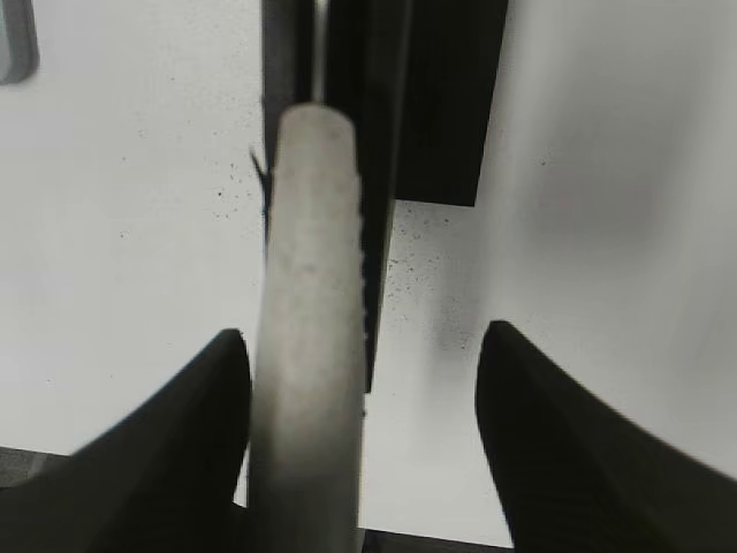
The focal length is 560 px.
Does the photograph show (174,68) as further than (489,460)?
Yes

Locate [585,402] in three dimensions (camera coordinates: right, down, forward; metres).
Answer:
(0.033, 0.023, 0.088)

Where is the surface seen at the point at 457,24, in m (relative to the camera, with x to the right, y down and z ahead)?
(0.028, -0.074, 0.182)

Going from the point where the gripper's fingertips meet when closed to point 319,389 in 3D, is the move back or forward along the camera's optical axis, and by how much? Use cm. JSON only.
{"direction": "back", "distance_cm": 4.2}

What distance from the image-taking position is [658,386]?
0.796ft

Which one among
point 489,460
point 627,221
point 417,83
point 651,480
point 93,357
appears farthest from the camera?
point 93,357

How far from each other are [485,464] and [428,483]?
30 millimetres

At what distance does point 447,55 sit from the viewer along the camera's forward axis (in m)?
0.187

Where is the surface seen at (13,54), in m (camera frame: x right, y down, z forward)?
(-0.126, -0.071, 0.200)

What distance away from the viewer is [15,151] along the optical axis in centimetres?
22.2

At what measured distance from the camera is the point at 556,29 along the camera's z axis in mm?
185

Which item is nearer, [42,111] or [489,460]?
[489,460]

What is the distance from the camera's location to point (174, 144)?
0.708 ft

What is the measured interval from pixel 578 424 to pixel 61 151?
21.4 cm

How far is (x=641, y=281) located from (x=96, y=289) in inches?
8.93

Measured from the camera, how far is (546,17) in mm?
184

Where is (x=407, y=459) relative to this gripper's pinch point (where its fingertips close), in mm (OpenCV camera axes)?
(19, 73, 154)

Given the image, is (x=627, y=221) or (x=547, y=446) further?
(x=627, y=221)

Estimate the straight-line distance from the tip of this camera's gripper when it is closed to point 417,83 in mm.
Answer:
110

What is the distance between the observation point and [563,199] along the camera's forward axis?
211mm

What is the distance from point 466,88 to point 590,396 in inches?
5.09

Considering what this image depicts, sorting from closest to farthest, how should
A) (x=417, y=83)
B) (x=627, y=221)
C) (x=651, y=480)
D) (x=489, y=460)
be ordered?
1. (x=651, y=480)
2. (x=489, y=460)
3. (x=417, y=83)
4. (x=627, y=221)

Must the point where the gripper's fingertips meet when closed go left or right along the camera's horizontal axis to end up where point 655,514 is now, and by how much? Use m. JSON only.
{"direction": "right", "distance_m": 0.031}

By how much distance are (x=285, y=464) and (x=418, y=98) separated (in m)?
0.143

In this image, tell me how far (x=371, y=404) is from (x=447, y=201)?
0.351 feet

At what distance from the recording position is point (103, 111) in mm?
212

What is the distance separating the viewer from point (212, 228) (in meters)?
0.230
